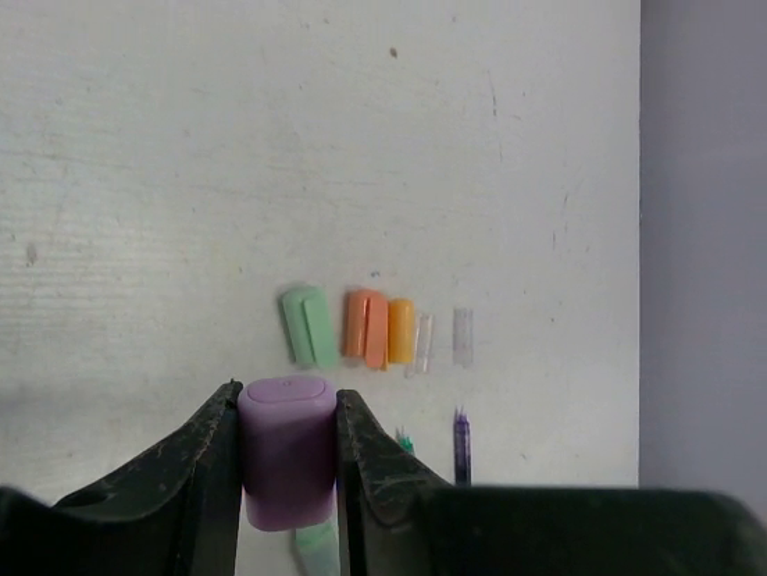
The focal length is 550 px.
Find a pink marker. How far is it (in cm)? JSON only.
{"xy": [286, 413], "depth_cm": 12.7}
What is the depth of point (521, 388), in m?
0.454
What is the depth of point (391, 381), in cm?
35.4
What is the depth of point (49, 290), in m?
0.224
